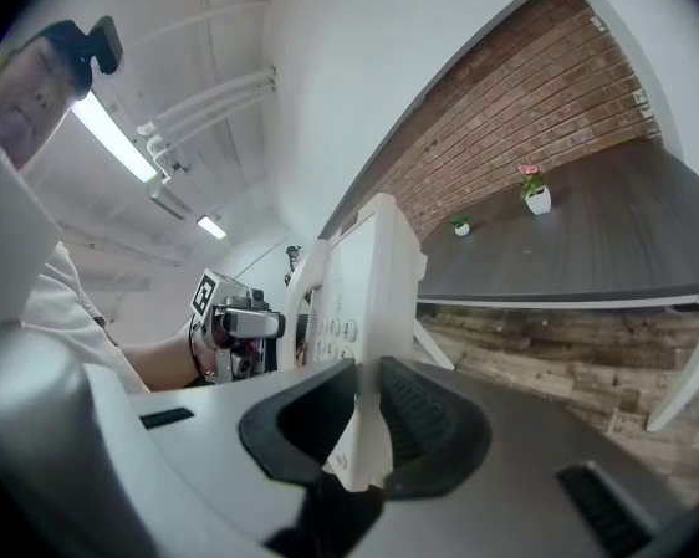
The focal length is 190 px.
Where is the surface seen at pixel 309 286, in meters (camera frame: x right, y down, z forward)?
(-0.039, 0.007, 0.181)

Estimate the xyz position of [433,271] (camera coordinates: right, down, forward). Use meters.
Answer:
(0.320, -0.027, 0.671)

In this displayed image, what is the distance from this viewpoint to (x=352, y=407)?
105 millimetres

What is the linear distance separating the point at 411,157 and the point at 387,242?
132.9 cm

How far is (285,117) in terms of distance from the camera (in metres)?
1.565

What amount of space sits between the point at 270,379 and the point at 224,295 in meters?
0.228

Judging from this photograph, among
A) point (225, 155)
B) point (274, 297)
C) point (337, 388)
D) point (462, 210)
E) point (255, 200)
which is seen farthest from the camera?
point (274, 297)

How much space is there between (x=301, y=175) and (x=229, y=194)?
1.853 m

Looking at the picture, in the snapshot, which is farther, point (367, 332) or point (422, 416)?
point (367, 332)

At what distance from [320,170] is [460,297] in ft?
6.364

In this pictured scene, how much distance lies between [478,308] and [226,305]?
159.4 centimetres

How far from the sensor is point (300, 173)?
2.214 meters

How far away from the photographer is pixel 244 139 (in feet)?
7.047

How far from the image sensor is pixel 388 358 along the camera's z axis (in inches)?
4.05

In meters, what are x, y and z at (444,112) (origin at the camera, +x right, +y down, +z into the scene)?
(0.493, -0.899, 0.713)

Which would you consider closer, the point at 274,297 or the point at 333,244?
the point at 333,244

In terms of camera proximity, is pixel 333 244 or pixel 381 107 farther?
pixel 381 107

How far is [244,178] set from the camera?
297.8 cm

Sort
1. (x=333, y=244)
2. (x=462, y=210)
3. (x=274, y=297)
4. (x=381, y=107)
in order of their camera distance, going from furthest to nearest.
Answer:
(x=274, y=297) > (x=462, y=210) > (x=381, y=107) > (x=333, y=244)

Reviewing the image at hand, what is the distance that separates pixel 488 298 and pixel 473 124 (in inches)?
36.63

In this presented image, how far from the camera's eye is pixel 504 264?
39.3 cm

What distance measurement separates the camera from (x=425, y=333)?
3.247ft

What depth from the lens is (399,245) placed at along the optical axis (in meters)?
0.124
